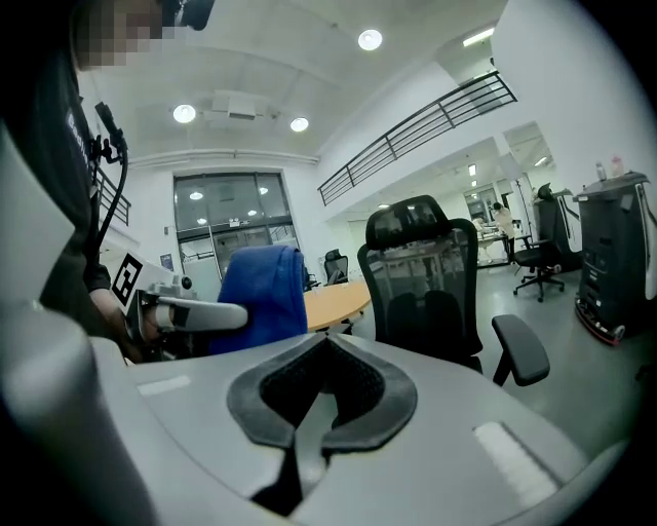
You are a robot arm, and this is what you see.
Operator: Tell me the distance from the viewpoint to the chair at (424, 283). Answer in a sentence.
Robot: Looking through the camera, the chair at (424, 283) is about 573mm away.
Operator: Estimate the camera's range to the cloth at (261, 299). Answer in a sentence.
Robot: Seen from the camera, the cloth at (261, 299) lies at a depth of 137mm.
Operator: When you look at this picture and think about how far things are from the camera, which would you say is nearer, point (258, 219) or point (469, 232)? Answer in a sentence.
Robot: When point (258, 219) and point (469, 232) are compared by distance to the camera, the closer is point (469, 232).
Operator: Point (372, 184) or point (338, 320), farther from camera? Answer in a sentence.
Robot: Looking at point (372, 184) and point (338, 320), the one further back is point (372, 184).
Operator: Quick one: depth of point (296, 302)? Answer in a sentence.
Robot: The distance between the lens and point (296, 302) is 145mm.
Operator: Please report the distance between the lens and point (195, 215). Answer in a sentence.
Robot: From the lens, point (195, 215) is about 3424mm away.
